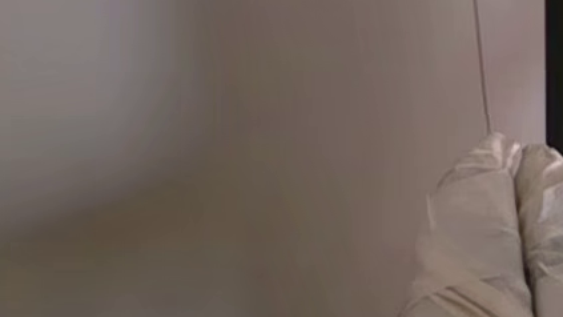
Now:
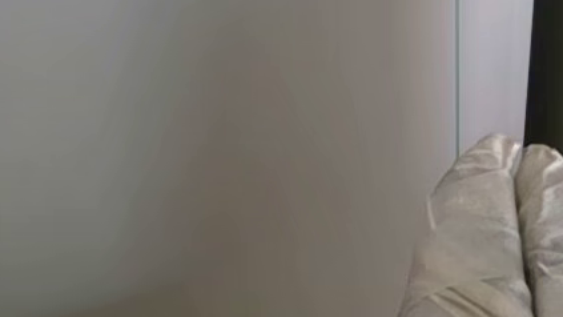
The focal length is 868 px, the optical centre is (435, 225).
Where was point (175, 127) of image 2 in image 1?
[167, 3]
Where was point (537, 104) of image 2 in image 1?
out of view
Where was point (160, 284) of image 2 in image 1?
[180, 165]
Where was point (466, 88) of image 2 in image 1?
out of view
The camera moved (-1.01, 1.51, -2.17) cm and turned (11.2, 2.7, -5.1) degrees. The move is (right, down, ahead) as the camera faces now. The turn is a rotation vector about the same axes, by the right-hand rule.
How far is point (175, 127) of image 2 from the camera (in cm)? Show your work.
In image 1: (167, 3)
Lens distortion: small
With the camera's turn undone = (167, 3) rotated by (-11.2, -2.7, 5.1) degrees = (144, 151)
Parallax in x = 144 - 175 = -31 px
Pixels from centre = 144 - 435 = -291 px
Depth = (focal length * move right - pixels from centre * move ahead) / parallax = (868 * (-1.01) - (-291) * (-2.17)) / (-31) = (-876.68 - 631.47) / (-31) = -1508.15 / (-31) = 48.7 cm
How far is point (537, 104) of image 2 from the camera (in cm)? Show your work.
In image 1: out of view, so can't triangulate
Depth by eye ≈ 70.5 cm
